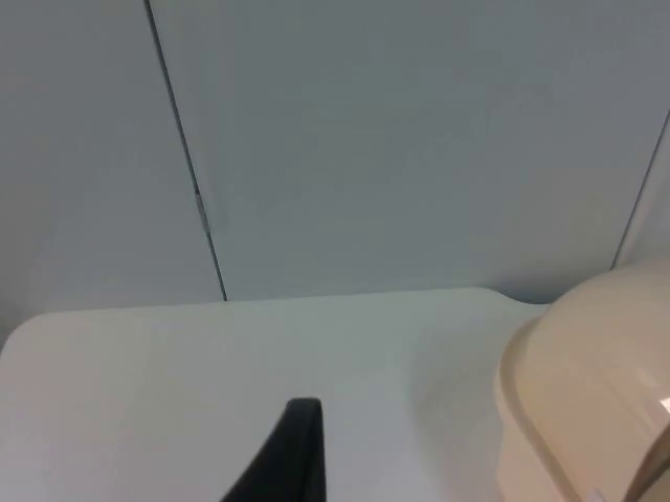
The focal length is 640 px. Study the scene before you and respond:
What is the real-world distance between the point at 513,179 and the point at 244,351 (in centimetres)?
29.6

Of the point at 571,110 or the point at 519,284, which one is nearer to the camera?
the point at 571,110

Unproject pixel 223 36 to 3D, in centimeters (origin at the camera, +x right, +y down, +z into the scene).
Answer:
(-7.9, -15.5, 44.1)

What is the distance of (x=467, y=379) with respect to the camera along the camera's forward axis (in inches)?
23.11

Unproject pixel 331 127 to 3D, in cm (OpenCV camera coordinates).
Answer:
(-0.6, -10.6, 50.4)

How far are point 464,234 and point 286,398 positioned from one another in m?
0.224

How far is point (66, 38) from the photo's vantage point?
43.6cm

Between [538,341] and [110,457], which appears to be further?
[110,457]

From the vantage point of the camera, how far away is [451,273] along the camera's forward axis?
64.8 centimetres

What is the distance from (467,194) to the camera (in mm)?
567

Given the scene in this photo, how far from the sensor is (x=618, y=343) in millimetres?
342

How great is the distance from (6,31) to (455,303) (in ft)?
1.483

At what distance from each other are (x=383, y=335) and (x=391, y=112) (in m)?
0.229

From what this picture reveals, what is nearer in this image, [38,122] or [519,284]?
[38,122]

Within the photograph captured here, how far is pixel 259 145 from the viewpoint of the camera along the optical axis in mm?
513

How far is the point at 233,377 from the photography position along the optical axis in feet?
1.961

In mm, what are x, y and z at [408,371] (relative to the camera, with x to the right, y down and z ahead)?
(65, 101, 595)

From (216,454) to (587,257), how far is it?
1.309ft

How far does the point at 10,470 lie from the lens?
1.755ft

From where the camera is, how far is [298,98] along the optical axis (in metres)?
0.483

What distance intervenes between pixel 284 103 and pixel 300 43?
5.0 cm
